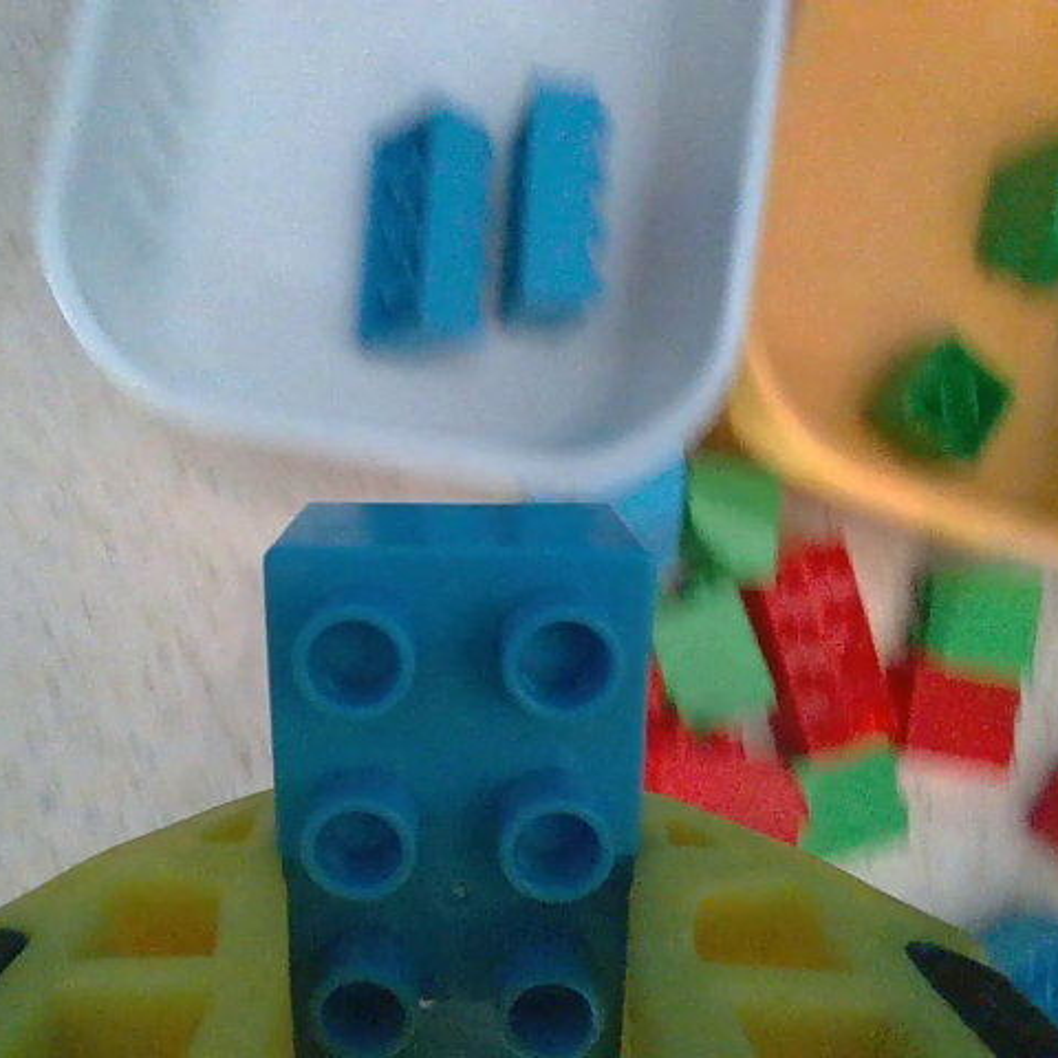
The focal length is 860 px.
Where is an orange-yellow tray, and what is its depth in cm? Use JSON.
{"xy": [907, 93], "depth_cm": 29.6}
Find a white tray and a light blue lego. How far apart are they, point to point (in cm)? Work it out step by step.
White tray: pixel (201, 208), depth ≈ 24.9 cm
Light blue lego: pixel (461, 649), depth ≈ 6.9 cm
Offset across the image ≈ 12.6 cm
Depth offset = 24.9 - 6.9 = 18.0 cm
Total distance = sqrt(offset across the image^2 + depth offset^2) = sqrt(12.6^2 + 18.0^2) = 22.0 cm
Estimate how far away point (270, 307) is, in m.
0.253
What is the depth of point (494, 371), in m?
0.264
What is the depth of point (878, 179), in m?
0.292
